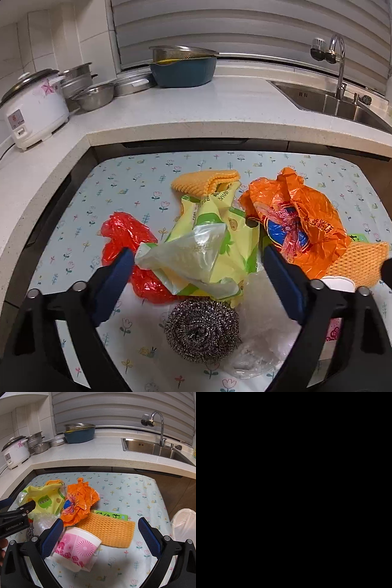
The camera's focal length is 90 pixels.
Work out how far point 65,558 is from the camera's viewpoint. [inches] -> 5.2 inches
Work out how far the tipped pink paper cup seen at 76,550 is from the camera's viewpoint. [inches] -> 5.8 inches
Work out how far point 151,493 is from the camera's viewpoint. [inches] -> 12.0 inches
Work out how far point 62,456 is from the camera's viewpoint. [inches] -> 18.7 inches
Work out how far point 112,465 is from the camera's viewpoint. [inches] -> 16.3 inches
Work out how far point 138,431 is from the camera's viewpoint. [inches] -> 29.1 inches
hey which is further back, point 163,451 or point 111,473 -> point 163,451
